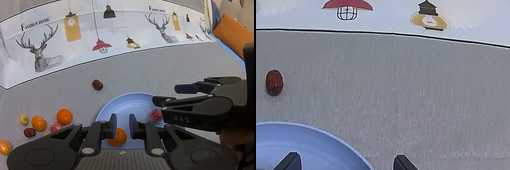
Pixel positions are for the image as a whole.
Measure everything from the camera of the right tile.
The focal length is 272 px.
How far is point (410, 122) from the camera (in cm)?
29.2
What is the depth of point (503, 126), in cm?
28.7
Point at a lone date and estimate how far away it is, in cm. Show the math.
Position in the image: (274, 82)
Edge pixels: (274, 69), (274, 96)
Size in pixels = 96 - 69 = 27 px
Actual size ≈ 3.3 cm
Distance = focal length × actual size / size in pixels = 272 × 3.3 / 27 = 33.2 cm
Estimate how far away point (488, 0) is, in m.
0.440
